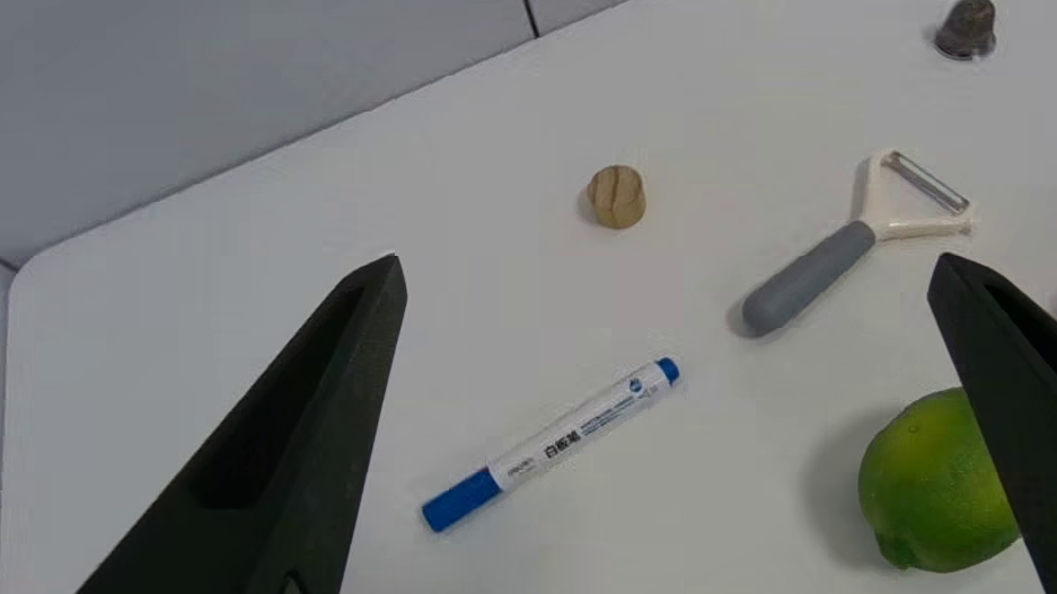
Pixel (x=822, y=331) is 0.0 cm above the table.
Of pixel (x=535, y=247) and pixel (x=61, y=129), pixel (x=535, y=247) is lower.
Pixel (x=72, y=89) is 9.6 cm above the table.
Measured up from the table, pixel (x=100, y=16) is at 12.8 cm.
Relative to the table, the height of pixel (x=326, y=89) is 2.8 cm.
